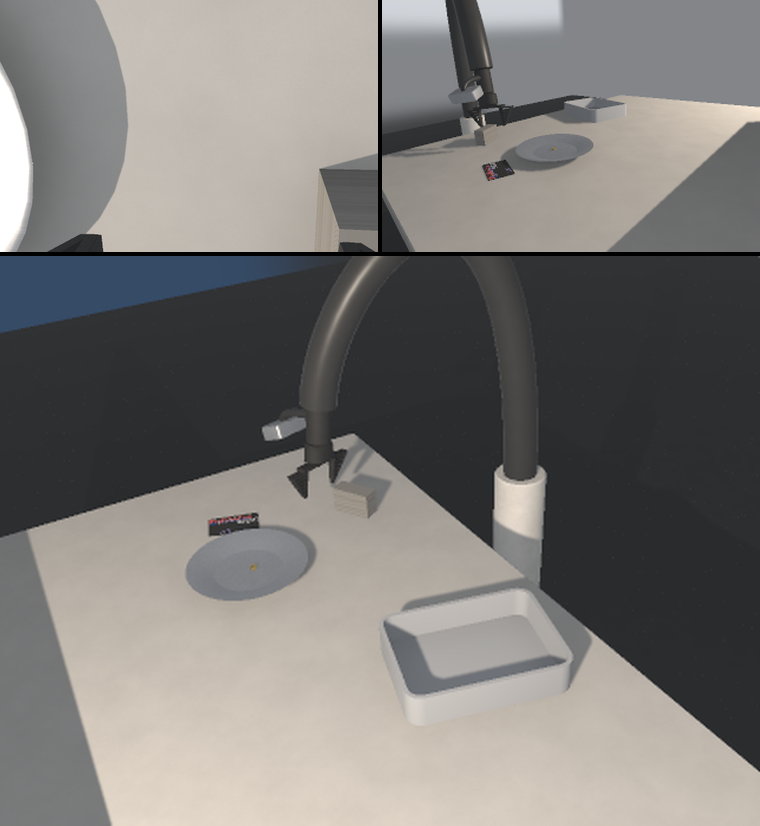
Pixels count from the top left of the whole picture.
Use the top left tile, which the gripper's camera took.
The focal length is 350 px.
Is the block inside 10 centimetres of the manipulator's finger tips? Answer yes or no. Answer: yes
